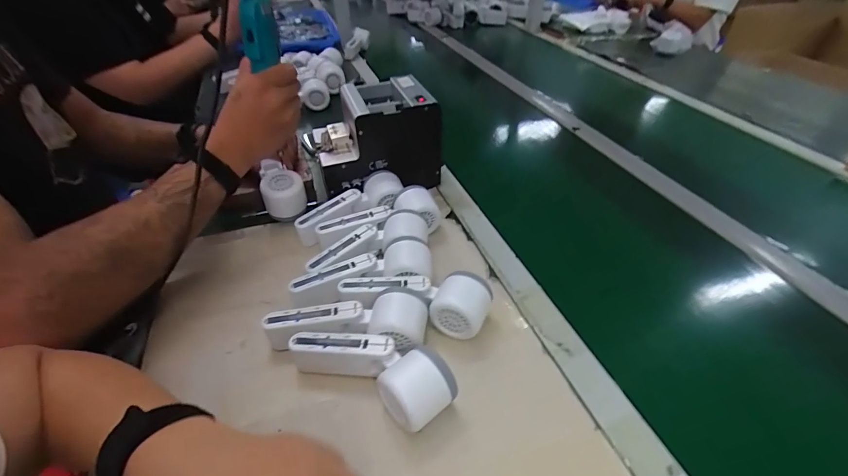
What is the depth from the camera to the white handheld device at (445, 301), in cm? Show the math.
Opposite edges: (344, 279), (479, 330)
Physical size across the line of sight ≈ 16.4 cm
Apparent size = √((479 - 344)² + (330 - 279)²) = 144 px
Focal length ≈ 390 px
Depth = focal length × physical size / apparent size = 390 × 16.4 / 144 = 44.4 cm
